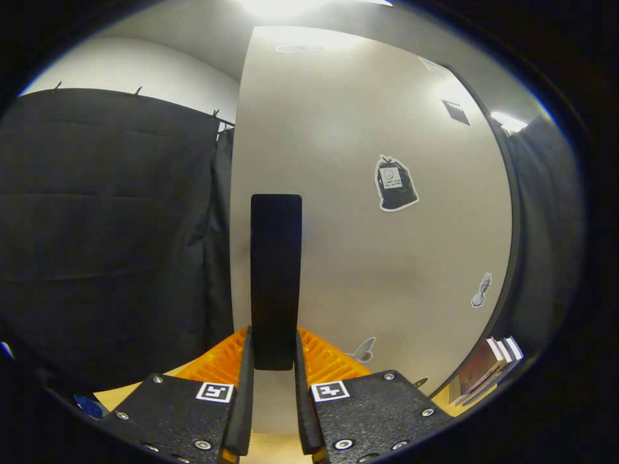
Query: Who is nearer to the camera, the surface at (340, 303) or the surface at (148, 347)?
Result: surface at (340, 303)
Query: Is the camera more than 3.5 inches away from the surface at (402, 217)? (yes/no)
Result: yes
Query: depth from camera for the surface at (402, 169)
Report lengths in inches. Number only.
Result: 6.2
